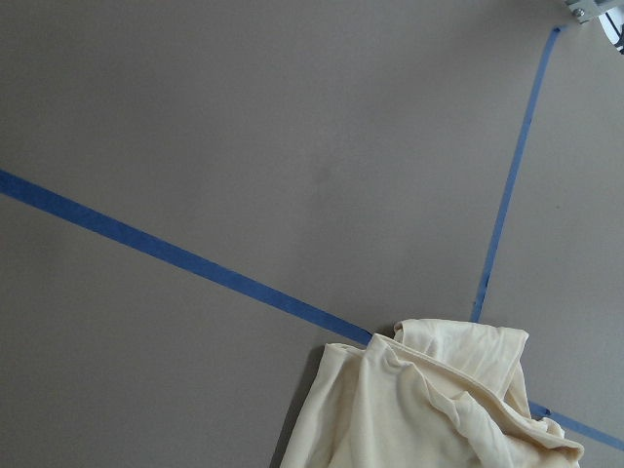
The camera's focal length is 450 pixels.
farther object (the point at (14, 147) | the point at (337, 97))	the point at (337, 97)
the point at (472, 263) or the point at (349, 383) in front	the point at (349, 383)
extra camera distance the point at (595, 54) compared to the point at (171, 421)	226 millimeters
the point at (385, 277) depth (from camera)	322 millimeters
